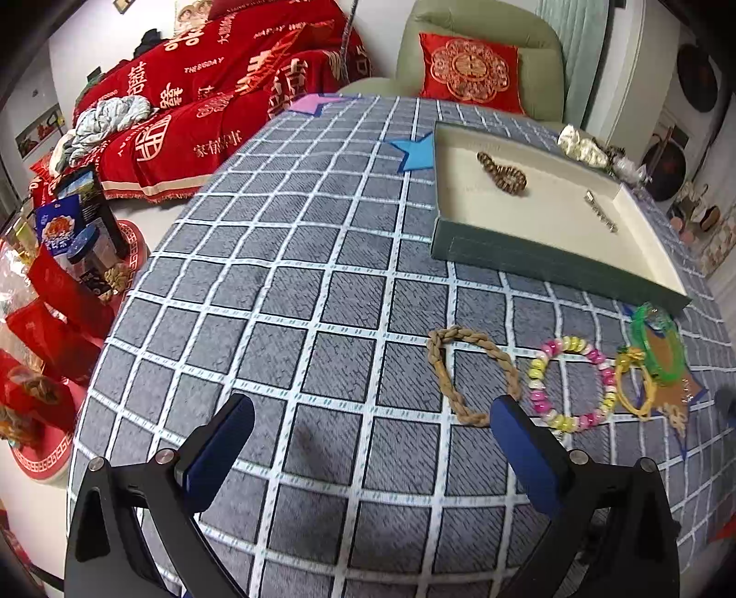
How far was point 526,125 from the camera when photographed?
0.41 m

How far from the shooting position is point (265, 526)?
0.331ft

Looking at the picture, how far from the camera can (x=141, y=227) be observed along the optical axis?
106.5 centimetres

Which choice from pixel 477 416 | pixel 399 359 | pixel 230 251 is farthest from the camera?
pixel 230 251

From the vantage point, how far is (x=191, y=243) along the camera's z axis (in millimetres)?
199

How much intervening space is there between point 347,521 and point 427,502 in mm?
38

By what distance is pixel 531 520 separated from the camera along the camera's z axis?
0.10m

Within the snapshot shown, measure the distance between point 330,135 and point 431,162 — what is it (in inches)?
5.56

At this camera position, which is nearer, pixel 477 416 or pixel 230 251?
pixel 477 416

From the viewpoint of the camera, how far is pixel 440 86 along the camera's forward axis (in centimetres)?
77.3

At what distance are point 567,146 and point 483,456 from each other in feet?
1.67

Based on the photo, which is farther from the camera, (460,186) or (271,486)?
(460,186)

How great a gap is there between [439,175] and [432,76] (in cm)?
93.1

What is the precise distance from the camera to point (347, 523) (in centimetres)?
10.5

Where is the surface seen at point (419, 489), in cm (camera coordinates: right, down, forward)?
(2.3, 8.2, 11.4)

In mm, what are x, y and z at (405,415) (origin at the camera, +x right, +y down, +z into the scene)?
(17, 50, 135)

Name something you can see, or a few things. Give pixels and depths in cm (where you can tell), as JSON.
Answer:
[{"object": "thin yellow bangle", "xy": [636, 387]}, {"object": "green bangle", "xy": [654, 340]}, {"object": "brown star", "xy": [676, 387]}, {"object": "braided rope bracelet", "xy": [468, 372]}, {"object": "grey checked cloth", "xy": [299, 276], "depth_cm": 17.9}, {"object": "dark beaded bracelet", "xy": [502, 174]}]

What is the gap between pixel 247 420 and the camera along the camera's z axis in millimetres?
98
